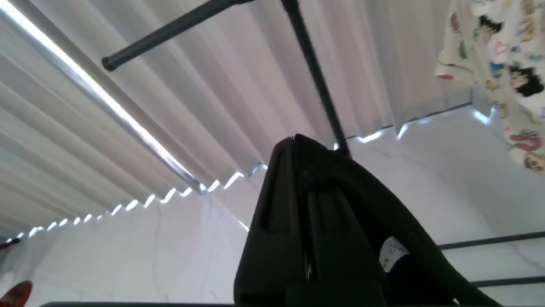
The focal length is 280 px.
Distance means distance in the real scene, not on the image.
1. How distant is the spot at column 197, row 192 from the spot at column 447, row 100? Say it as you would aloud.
One hundred forty-eight centimetres.
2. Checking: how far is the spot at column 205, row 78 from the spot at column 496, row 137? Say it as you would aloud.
One hundred thirty centimetres.
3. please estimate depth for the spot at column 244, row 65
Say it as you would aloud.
One hundred sixteen centimetres.
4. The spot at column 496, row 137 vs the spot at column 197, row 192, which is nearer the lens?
The spot at column 496, row 137.
